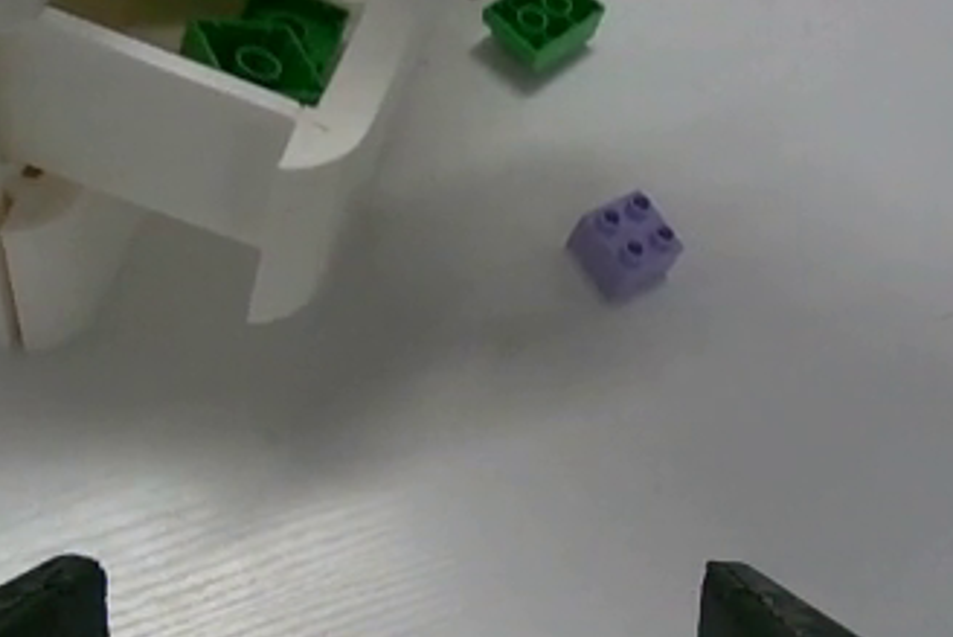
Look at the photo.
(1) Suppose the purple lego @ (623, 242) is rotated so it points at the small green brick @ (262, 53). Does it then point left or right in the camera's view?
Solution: left
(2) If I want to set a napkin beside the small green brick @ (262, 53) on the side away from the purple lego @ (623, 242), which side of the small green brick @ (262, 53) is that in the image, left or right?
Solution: left
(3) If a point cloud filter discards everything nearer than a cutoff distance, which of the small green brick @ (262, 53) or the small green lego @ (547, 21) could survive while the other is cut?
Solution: the small green lego
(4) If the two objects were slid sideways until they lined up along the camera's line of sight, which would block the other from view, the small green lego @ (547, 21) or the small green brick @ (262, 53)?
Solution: the small green brick
